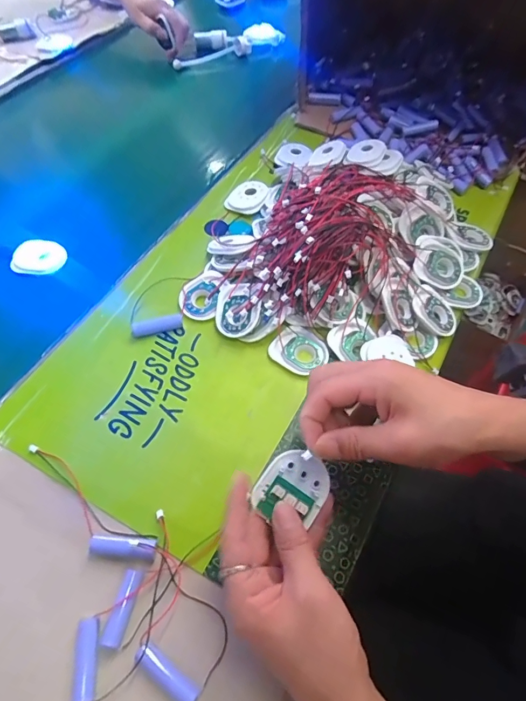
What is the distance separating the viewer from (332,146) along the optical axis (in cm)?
58.8

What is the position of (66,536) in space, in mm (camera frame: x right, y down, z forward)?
(-155, 147, 336)

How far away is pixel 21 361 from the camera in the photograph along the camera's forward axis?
0.790 metres

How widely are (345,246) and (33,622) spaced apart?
401 mm

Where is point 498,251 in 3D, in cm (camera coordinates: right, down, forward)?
(69.2, -28.8, 123.4)

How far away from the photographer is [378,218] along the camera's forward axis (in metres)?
0.457

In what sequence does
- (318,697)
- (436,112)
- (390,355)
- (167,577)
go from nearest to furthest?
(318,697)
(167,577)
(390,355)
(436,112)

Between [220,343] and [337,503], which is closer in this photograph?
[337,503]

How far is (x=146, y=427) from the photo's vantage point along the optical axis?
1.271ft

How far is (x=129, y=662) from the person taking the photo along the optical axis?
0.292m

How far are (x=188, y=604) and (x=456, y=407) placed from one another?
0.241 meters

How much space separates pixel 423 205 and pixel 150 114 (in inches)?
24.50

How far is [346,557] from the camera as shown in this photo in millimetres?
331

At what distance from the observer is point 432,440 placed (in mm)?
270

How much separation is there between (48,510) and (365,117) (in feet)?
2.116

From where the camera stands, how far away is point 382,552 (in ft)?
1.347

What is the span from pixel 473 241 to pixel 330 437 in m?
0.352

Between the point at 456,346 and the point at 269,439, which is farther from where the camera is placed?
the point at 456,346

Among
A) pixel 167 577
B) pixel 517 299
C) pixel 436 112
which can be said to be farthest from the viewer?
pixel 517 299

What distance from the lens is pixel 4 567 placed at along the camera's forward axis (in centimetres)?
32.7

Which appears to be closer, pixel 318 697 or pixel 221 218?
pixel 318 697

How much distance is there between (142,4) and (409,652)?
3.409 feet

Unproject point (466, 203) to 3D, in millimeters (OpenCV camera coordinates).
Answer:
(270, -194, 561)
